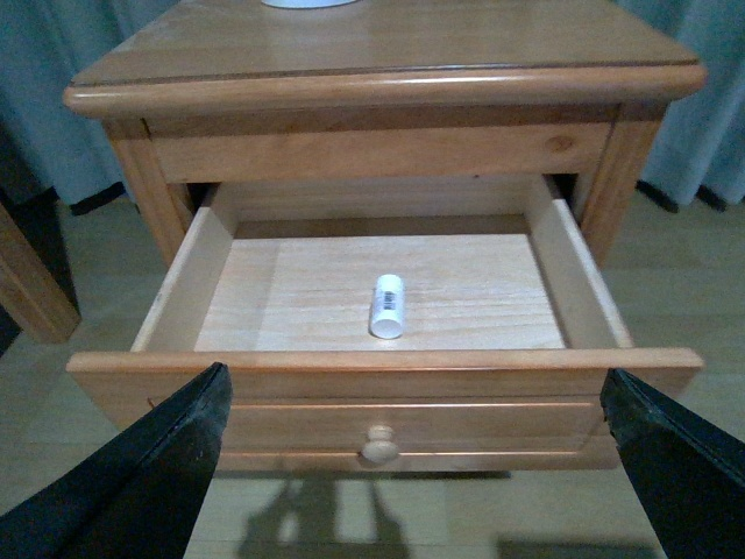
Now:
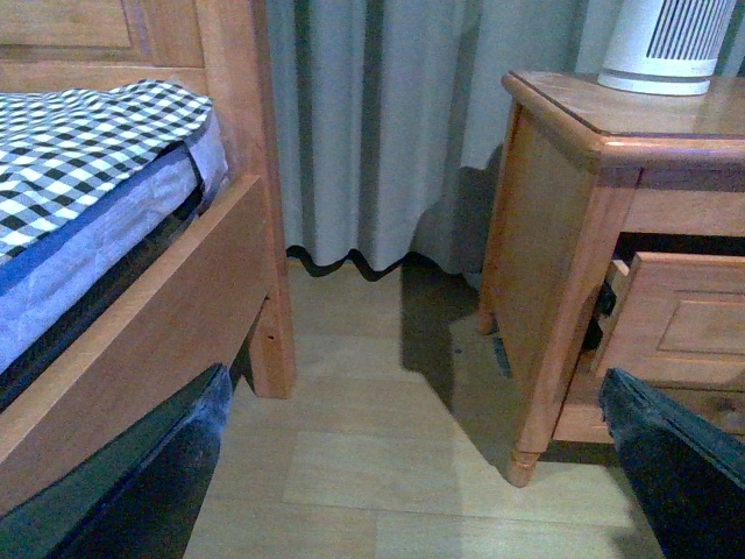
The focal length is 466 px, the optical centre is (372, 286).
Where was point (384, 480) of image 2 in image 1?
hidden
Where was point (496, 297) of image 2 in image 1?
hidden
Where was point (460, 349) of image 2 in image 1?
hidden
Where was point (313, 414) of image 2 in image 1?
hidden
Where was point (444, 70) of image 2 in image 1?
out of view
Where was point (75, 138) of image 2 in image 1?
out of view
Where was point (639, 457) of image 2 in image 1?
on the gripper
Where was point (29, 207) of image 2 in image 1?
out of view
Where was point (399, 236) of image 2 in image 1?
hidden
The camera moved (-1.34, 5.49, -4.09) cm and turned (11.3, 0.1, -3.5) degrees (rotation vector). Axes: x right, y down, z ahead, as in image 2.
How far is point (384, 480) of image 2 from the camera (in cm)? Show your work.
Match in image 1: hidden, so can't triangulate
Estimated depth ≈ 64.7 cm
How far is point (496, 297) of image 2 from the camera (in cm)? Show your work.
Match in image 1: hidden, so can't triangulate
Estimated depth ≈ 74.6 cm
